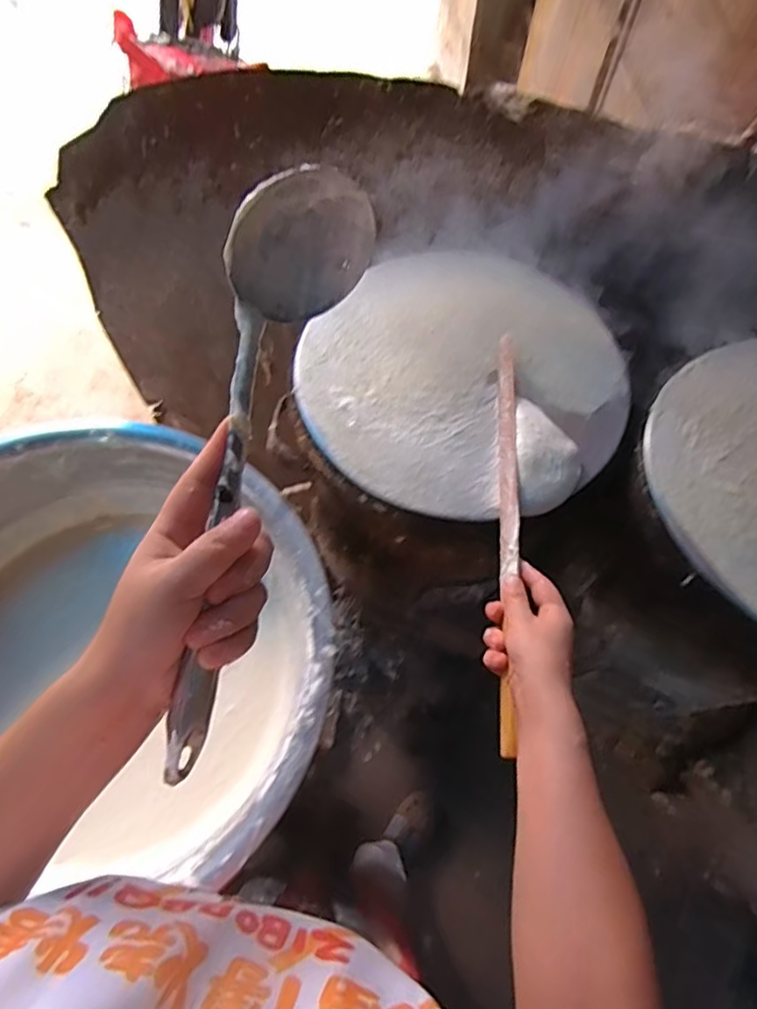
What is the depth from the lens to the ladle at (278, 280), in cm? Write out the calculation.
Edges: (367, 193), (166, 778)
Actual size across the view: about 33.7 cm
Size in pixels = sqrt((367 - 166)^2 + (778 - 193)^2) = 619 px
Focal length: about 580 px
Depth = focal length * actual size / size in pixels = 580 * 33.7 / 619 = 31.6 cm
